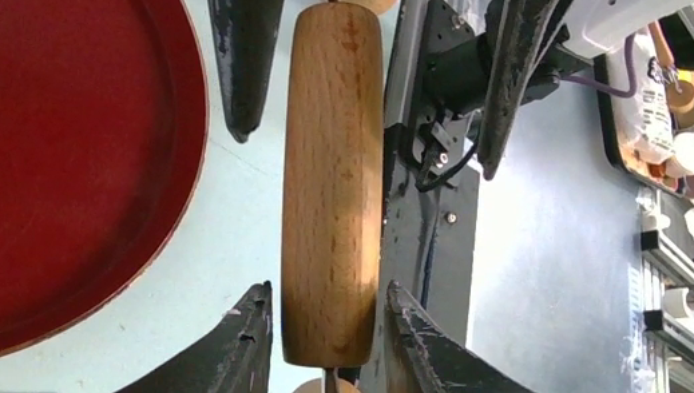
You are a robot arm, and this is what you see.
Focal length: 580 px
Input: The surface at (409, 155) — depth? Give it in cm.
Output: 51.4
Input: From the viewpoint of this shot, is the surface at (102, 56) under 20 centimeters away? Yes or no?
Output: no
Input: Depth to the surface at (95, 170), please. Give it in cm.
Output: 32.7
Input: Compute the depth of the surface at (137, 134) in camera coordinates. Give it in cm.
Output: 34.9
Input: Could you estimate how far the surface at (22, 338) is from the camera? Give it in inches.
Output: 10.5
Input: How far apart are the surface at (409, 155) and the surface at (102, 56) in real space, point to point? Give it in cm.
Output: 26.7
